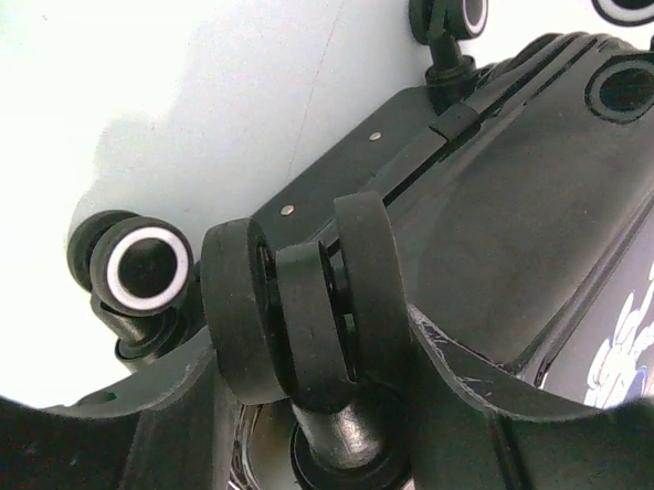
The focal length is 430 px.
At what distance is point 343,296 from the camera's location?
11.7 centimetres

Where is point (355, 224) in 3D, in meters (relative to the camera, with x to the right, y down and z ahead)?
(0.007, -0.005, 0.116)

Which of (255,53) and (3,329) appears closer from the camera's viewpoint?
(3,329)

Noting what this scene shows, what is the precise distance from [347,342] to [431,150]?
0.194m

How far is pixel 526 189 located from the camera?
23.2 centimetres

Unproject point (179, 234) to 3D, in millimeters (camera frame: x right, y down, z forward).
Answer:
(-94, -6, 273)

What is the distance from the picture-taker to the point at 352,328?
0.374 ft

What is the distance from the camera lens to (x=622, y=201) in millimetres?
217

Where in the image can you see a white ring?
(141, 266)

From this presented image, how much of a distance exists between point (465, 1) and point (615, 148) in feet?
0.629

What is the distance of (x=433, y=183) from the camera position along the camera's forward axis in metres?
0.252

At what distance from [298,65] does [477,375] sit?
0.278 meters

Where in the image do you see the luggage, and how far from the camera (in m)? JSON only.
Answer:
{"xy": [523, 205], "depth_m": 0.224}

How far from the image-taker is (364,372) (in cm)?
11.2

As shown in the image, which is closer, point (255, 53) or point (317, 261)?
point (317, 261)

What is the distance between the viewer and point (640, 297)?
10.00 inches

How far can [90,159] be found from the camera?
0.238 metres

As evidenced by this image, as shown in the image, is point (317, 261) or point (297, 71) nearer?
point (317, 261)

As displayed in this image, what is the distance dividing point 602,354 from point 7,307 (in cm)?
32.4
